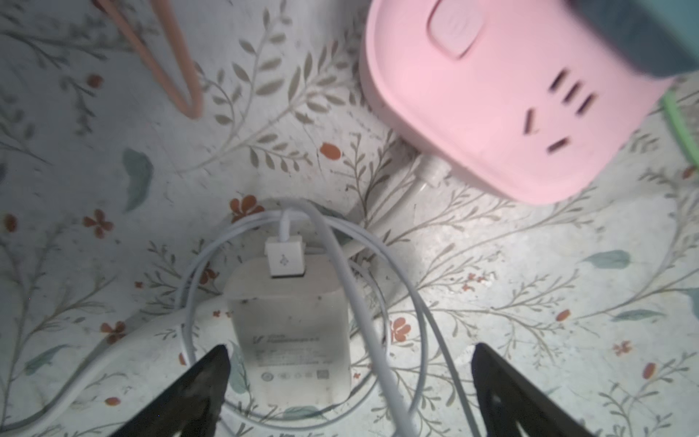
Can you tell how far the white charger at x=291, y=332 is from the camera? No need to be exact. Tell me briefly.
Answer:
About 9 cm from the camera.
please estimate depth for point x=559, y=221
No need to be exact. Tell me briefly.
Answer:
Estimated at 12 cm.
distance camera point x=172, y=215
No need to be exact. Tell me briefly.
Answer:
Approximately 11 cm.
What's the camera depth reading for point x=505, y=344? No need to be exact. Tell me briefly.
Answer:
Close to 14 cm.
